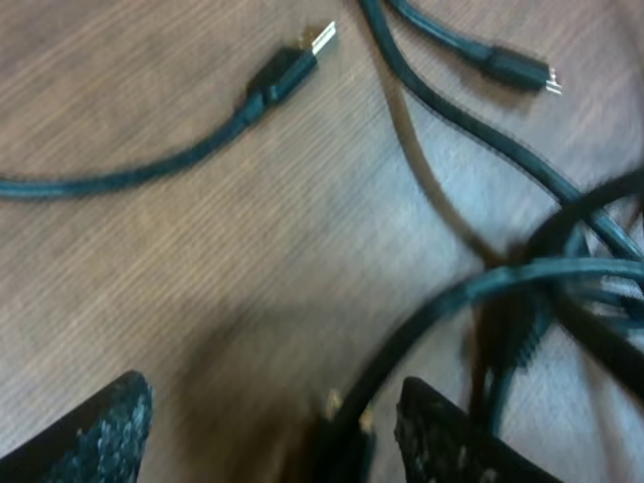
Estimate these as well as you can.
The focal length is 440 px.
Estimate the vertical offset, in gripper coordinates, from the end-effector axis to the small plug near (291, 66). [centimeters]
6.2 cm up.

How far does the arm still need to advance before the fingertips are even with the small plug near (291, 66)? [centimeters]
About 7.1 cm.

